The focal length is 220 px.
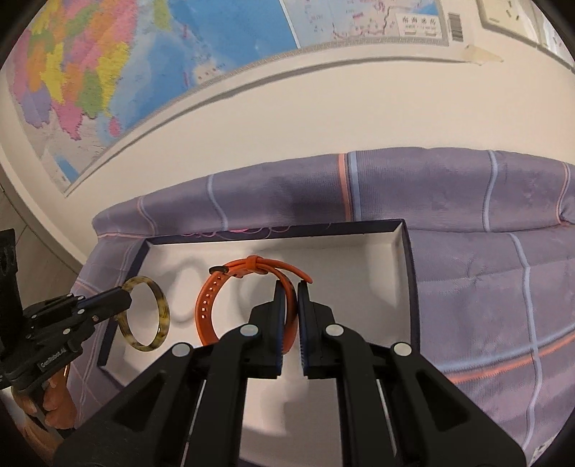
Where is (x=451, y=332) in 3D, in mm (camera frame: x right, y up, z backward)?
(117, -73, -116)

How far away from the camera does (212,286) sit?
0.135 m

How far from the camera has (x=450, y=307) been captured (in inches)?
5.01

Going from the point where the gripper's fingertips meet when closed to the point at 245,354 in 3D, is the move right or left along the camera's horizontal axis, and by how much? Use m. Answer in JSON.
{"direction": "left", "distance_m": 0.017}

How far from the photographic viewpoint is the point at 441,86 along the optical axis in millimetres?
132

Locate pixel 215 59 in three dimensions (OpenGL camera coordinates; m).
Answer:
(-0.070, 0.163, -0.153)

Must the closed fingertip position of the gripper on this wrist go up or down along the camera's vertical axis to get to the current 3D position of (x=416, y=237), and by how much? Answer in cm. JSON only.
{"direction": "up", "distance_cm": 3.1}

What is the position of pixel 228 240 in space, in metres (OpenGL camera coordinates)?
(-0.061, -0.009, -0.214)

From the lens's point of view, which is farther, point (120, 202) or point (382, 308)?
point (120, 202)

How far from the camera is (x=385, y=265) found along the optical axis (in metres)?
0.165

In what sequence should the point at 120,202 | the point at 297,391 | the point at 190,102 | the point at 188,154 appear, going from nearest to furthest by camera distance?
1. the point at 297,391
2. the point at 190,102
3. the point at 188,154
4. the point at 120,202

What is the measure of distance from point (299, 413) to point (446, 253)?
17.2 cm

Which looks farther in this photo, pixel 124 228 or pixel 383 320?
pixel 124 228

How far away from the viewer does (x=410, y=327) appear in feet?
0.374

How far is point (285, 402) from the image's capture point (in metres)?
0.123

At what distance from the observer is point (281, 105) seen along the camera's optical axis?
7.47 inches

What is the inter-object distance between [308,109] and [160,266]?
10.07 inches

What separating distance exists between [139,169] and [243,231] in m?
0.245

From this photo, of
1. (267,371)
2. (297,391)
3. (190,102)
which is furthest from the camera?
(190,102)

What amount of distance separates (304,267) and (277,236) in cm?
3.5

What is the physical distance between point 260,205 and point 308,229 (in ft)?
0.330

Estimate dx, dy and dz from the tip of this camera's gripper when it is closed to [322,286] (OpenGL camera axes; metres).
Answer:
(0.025, -0.007, -0.042)

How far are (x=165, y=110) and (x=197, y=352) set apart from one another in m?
0.257

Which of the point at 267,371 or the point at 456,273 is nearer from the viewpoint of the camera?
the point at 267,371

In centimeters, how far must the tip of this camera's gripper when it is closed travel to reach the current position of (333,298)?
4.9

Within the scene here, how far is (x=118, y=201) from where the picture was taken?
1.233 ft

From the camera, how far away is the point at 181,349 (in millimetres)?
64
